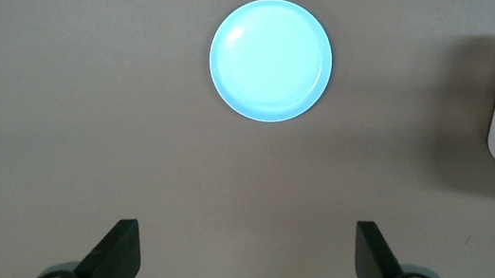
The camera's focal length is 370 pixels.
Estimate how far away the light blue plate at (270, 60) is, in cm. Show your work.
True size ≈ 18.9 cm
Edge pixels: (210, 60), (332, 60)
Size in the image = 332 - 210 = 122 px
Depth = focal length * true size / size in the image = 370 * 18.9 / 122 = 57.3 cm
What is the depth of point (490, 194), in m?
0.610
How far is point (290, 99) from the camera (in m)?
0.582
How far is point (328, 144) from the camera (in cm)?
60.0
